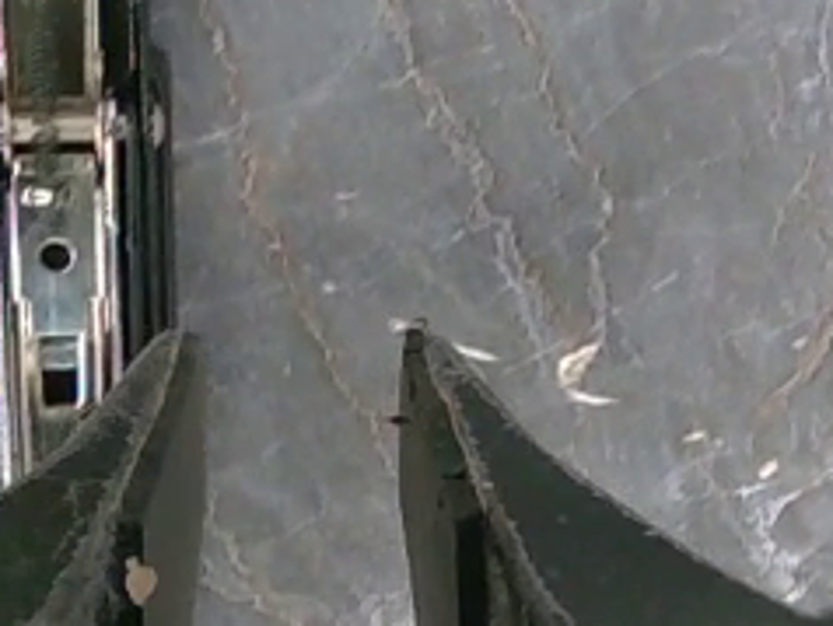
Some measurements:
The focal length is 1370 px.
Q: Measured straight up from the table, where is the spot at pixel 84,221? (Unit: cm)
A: 2.5 centimeters
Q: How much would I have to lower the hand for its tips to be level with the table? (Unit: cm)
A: 5.3 centimeters
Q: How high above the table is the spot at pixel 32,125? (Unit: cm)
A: 2.5 centimeters
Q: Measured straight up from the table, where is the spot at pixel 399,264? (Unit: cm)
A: 0.0 centimeters
